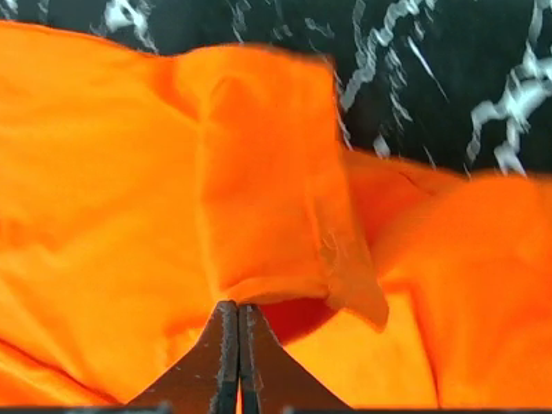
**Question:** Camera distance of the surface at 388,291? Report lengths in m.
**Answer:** 0.263 meters

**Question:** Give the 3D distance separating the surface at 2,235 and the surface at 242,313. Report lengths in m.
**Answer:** 0.297 meters

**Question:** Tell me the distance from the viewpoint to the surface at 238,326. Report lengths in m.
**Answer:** 0.121 meters

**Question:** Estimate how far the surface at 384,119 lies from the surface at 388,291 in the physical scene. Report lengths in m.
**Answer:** 0.083 meters

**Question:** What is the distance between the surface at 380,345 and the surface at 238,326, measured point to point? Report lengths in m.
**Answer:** 0.167 meters

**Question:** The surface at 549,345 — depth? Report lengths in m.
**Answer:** 0.236 meters

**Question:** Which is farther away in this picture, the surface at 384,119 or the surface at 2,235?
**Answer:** the surface at 2,235

